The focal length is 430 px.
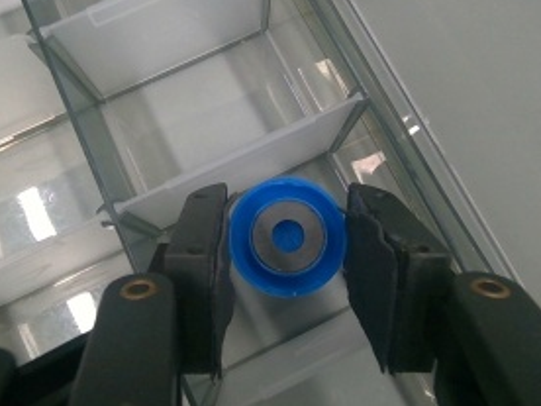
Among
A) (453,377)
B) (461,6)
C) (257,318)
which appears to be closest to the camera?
(453,377)

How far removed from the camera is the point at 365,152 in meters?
0.14

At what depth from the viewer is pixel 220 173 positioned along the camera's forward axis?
8.8 centimetres

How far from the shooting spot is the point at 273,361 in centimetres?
12.3

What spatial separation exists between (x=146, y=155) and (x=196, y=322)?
0.266 ft

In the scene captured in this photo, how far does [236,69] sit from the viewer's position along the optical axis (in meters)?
0.14

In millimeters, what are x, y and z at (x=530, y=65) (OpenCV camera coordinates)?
(89, -47, 149)

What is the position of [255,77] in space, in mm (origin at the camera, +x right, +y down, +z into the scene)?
(-5, -42, 143)

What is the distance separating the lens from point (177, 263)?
0.226 feet

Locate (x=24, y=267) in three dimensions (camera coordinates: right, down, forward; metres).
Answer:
(-0.058, 0.015, 0.098)

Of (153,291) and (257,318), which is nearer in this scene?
(153,291)

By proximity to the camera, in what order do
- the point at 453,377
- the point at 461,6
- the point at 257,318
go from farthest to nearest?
1. the point at 461,6
2. the point at 257,318
3. the point at 453,377

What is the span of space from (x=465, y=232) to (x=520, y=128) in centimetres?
4.1

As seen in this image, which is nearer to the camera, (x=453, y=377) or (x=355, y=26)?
(x=453, y=377)

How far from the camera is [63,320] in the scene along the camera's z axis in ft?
0.41

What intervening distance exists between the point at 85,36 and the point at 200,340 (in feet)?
0.27

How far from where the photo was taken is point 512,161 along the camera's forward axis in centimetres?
14.2

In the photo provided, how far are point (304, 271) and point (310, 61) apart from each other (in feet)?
0.27

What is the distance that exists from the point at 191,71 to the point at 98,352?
0.360 ft

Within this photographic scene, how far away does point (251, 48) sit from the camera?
0.473ft

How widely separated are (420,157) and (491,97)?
3.4 centimetres

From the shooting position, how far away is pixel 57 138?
0.447 ft

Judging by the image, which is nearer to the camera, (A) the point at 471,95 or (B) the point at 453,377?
(B) the point at 453,377
